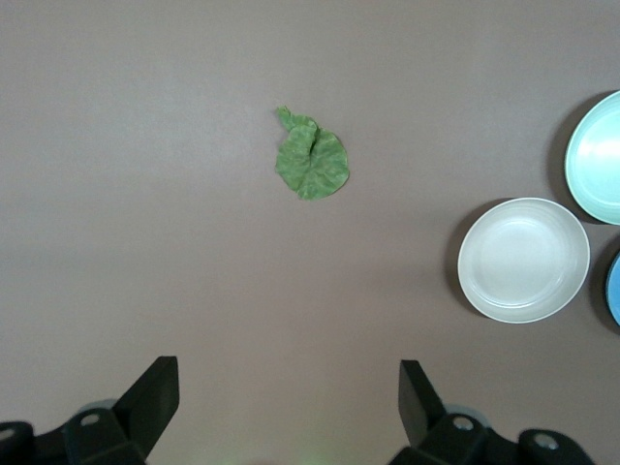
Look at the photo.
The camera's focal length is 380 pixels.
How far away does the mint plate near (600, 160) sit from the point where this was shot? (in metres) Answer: 0.551
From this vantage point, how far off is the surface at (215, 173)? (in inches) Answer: 23.1
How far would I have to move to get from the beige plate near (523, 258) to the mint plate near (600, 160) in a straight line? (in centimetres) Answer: 17.8
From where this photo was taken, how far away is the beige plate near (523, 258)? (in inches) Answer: 23.0
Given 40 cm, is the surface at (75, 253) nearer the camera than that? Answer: nope
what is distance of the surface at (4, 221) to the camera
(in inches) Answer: 24.1
